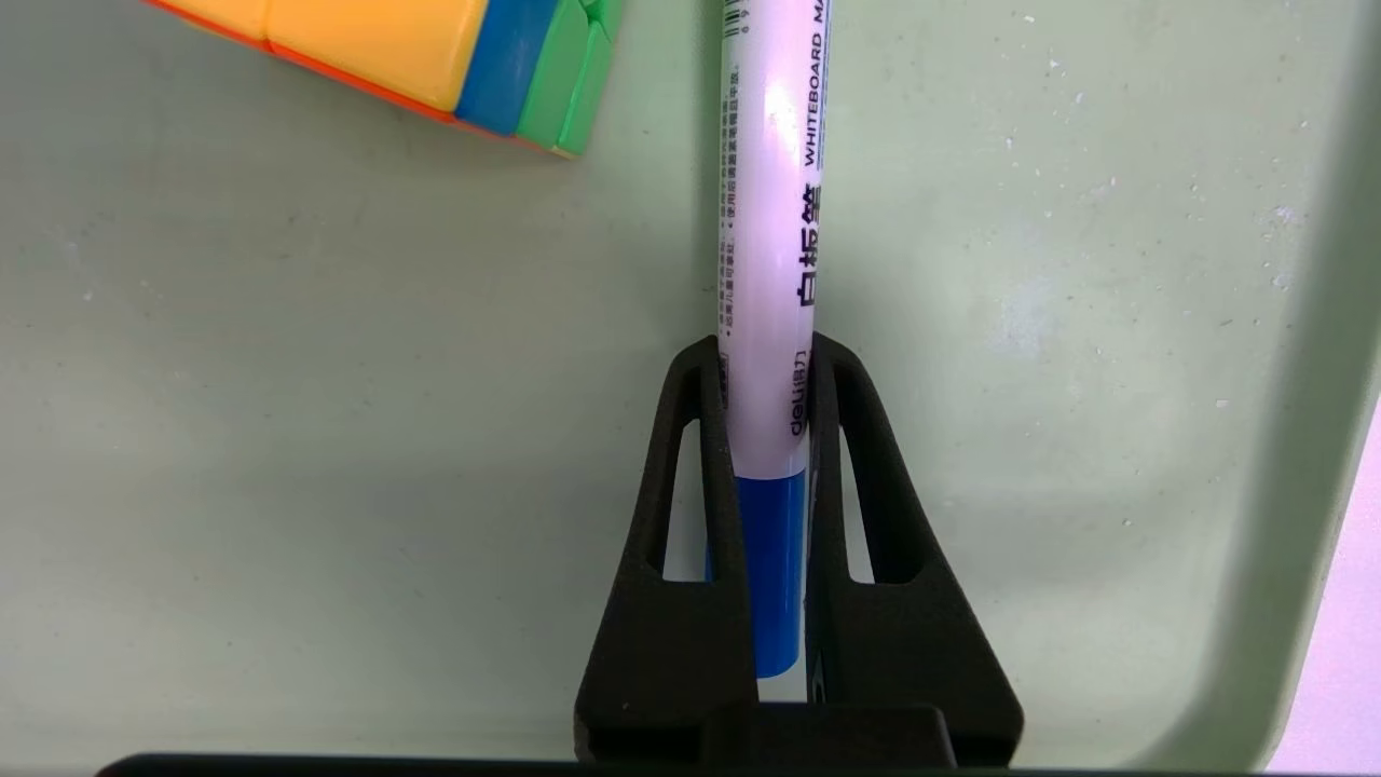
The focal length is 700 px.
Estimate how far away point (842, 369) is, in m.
0.108
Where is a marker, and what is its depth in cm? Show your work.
Pixel: (769, 270)
Opposite edges: (717, 337), (811, 339)
Apparent size = √((811 - 717)² + (339 - 337)²) = 94 px
Physical size ≈ 1.4 cm
Depth = focal length · physical size / apparent size = 700 · 1.4 / 94 = 10.4 cm
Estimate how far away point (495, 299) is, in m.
0.124
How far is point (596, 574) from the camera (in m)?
0.137
